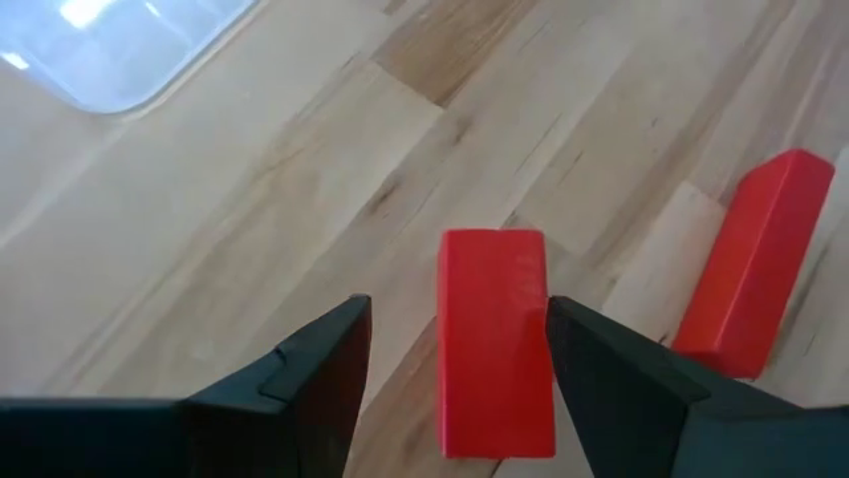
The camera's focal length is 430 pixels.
Input: whats the distance to the red bar at (x=494, y=337) from the gripper fingers
Output: 1.1 centimeters
